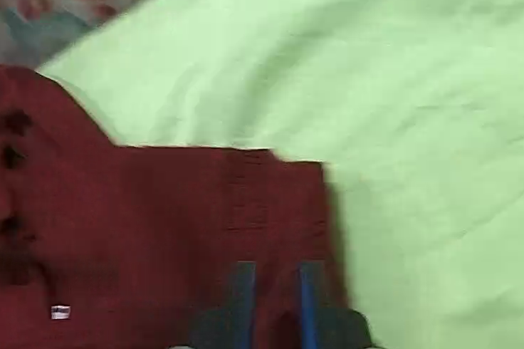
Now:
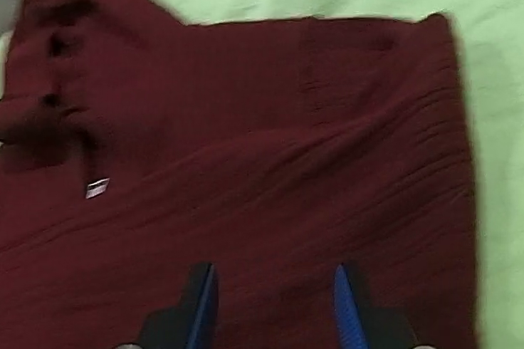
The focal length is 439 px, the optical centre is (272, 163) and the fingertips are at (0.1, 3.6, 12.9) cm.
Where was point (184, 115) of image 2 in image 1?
[124, 243]
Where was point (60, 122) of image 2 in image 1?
[18, 248]
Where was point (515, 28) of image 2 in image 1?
[443, 135]
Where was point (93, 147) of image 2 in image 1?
[50, 273]
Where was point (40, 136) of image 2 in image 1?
[3, 259]
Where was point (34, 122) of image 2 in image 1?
out of view
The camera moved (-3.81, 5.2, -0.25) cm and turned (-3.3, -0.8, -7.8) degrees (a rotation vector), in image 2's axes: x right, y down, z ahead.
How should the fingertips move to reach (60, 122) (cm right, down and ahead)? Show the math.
Same point in image 1: (18, 248)
Lens distortion: too large to triangulate
Estimated depth ≈ 28.8 cm
Right of the camera ≈ -15.3 cm
Down from the camera ≈ -2.9 cm
From the fingertips = (right, down, depth) - fingertips = (-15.3, -2.9, 28.8) - (0.1, 3.6, 12.9) = (-15.4, -6.5, 15.9) cm
If I closed now, would that point be between the fingertips? no
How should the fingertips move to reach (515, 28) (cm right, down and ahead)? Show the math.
Same point in image 1: (443, 135)
Lens distortion: too large to triangulate
Estimated depth ≈ 17.6 cm
Right of the camera ≈ 11.4 cm
Down from the camera ≈ -6.3 cm
From the fingertips = (right, down, depth) - fingertips = (11.4, -6.3, 17.6) - (0.1, 3.6, 12.9) = (11.3, -9.9, 4.7) cm
If I closed now, would that point be between the fingertips? no
